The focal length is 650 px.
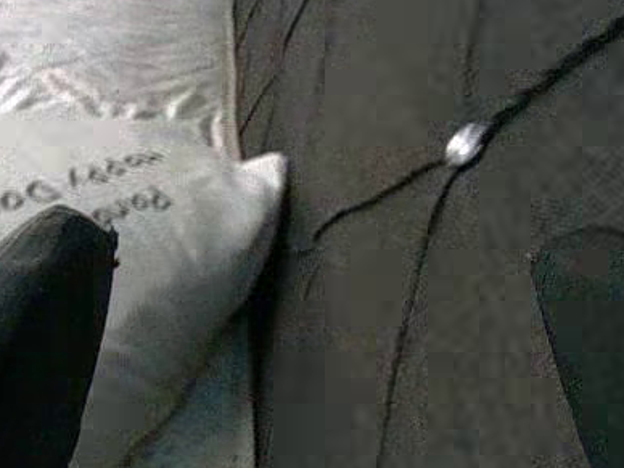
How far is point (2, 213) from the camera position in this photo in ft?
1.298

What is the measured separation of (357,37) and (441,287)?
0.704 ft

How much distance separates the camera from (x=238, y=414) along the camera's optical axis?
20.66 inches

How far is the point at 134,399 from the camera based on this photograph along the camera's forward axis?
403 millimetres

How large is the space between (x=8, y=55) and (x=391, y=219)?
0.738 meters

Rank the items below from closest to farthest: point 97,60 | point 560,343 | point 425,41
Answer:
1. point 560,343
2. point 425,41
3. point 97,60

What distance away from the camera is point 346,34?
438mm

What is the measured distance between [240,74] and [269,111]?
28.4 centimetres

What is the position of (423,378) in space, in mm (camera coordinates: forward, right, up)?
(260, 43, -56)

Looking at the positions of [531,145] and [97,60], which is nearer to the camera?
[531,145]

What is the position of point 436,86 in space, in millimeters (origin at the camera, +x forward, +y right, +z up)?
(288, 55, 65)

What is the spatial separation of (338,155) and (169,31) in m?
0.712

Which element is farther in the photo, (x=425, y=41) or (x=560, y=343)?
(x=425, y=41)

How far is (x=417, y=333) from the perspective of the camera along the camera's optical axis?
0.885ft

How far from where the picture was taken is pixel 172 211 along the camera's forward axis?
18.46 inches

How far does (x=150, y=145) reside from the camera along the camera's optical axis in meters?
0.520

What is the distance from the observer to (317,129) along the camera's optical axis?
0.472 metres

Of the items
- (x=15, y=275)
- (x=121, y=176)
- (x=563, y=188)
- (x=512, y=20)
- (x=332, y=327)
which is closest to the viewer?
(x=15, y=275)

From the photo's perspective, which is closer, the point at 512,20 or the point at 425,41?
the point at 512,20

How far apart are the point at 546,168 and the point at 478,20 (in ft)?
0.279

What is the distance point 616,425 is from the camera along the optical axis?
84 mm

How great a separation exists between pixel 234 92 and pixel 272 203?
1.482 feet

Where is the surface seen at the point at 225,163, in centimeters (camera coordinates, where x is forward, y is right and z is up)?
(55.5, -7.3, 6.1)
